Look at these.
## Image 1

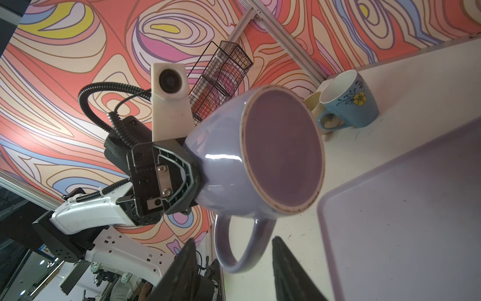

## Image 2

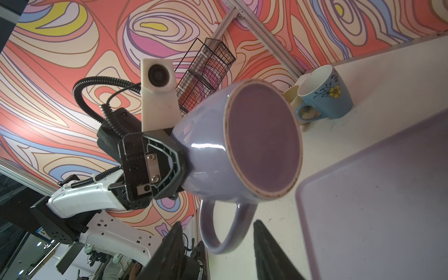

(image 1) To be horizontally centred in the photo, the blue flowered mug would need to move left.
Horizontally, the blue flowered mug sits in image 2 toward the right.
